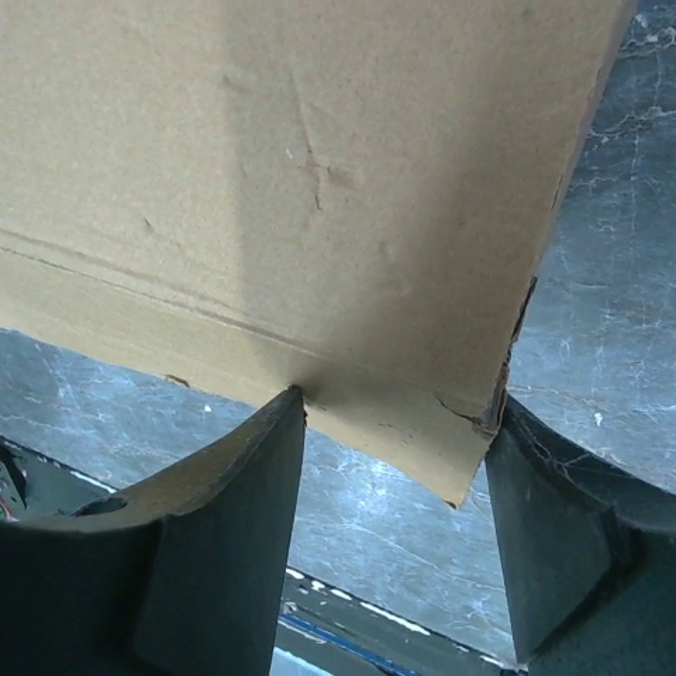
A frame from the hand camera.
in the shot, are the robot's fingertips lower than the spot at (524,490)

No.

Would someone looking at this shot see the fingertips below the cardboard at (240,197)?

Yes.

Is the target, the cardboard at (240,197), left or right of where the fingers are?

It's left for the cardboard at (240,197).

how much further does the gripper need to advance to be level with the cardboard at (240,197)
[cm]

About 1.1 centimetres.

